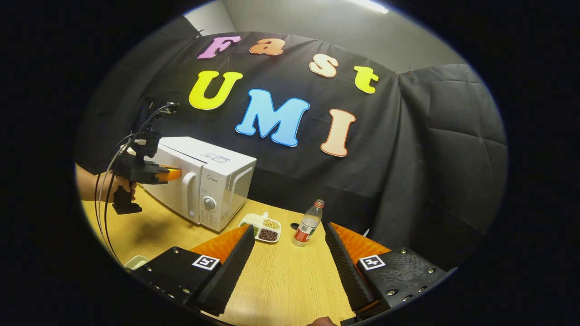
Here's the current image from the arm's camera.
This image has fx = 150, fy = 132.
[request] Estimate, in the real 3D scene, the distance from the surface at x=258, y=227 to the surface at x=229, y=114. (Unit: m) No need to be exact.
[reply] 0.67 m
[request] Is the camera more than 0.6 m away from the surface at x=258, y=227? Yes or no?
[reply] no
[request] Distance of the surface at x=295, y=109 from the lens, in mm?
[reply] 702 mm
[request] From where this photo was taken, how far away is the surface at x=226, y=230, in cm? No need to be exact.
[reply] 41 cm
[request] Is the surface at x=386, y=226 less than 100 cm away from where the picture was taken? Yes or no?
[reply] yes
